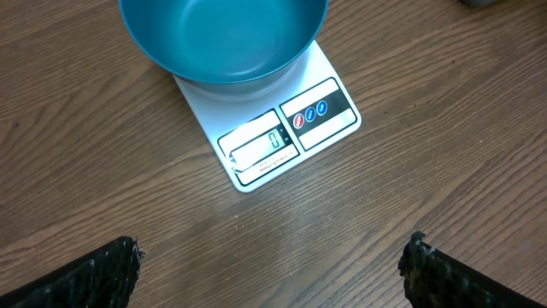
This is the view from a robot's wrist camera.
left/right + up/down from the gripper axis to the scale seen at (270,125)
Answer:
The sideways and vertical offset from the gripper's axis to the scale seen at (270,125) is 0.4 cm to the left and 2.6 cm down.
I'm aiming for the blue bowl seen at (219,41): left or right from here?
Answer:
Left, I think.
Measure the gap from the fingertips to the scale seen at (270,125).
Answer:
I'd put it at 20.0 cm.
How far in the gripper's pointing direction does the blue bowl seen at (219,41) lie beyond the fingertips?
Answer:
23.0 cm in the pointing direction.
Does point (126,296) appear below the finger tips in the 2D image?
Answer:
Yes.
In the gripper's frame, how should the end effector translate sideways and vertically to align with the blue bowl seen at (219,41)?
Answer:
Go 5.6 cm to the left and 5.2 cm up.
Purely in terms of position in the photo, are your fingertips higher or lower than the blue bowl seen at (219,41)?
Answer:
In the photo, the fingertips appear lower than the blue bowl seen at (219,41).
